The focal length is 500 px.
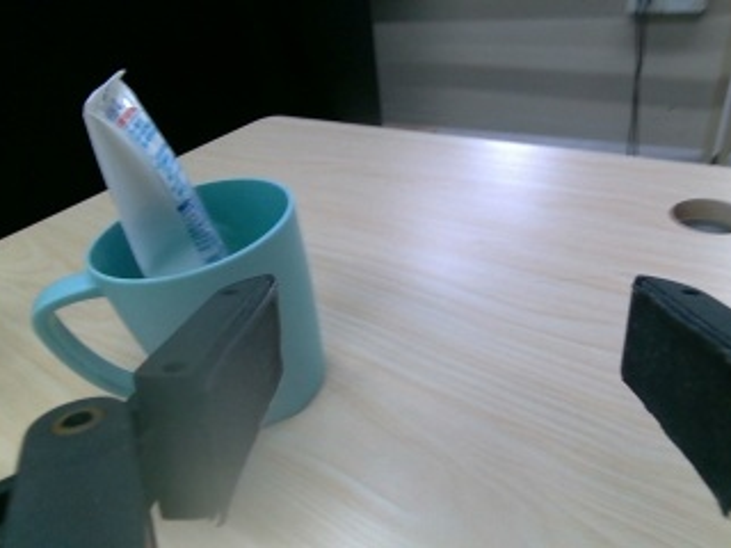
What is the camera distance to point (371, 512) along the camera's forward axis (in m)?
0.203

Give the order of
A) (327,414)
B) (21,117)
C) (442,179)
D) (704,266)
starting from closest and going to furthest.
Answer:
(327,414)
(704,266)
(442,179)
(21,117)

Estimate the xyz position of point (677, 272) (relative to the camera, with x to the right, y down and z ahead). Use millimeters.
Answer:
(189, -1, 285)

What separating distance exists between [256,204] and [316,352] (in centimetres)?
8.0

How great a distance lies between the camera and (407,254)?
35.3cm

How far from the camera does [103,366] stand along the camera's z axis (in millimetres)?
233

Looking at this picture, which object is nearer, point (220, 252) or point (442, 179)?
point (220, 252)

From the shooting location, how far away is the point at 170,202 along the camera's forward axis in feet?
0.671

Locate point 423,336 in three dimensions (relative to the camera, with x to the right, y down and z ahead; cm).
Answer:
(3.4, 3.6, 28.2)

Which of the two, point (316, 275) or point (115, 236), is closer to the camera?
point (115, 236)

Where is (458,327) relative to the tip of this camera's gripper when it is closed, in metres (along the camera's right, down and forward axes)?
(0.035, 0.024, 0.171)

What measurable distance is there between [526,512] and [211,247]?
171 millimetres

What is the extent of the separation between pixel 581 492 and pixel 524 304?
118mm

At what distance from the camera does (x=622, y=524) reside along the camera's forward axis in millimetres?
179

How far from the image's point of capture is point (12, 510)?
0.050 m

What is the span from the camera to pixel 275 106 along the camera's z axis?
1.076 m

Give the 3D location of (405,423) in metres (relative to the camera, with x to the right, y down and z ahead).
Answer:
(0.019, 0.071, 0.236)

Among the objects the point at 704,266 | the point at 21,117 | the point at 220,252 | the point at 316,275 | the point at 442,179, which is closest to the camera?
the point at 220,252

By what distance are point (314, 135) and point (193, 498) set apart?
558 mm

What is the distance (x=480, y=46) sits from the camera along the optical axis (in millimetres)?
1394

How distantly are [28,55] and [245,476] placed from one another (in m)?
0.790

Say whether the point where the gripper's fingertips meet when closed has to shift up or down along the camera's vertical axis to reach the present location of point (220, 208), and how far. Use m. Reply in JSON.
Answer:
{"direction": "up", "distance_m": 0.039}

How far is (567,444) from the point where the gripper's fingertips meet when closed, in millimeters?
139

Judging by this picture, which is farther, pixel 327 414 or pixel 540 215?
pixel 540 215

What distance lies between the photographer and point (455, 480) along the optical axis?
207mm

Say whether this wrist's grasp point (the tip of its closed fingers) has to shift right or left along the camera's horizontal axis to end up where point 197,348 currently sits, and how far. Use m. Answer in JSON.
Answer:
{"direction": "left", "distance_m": 0.042}

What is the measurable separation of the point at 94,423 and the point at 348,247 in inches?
12.38
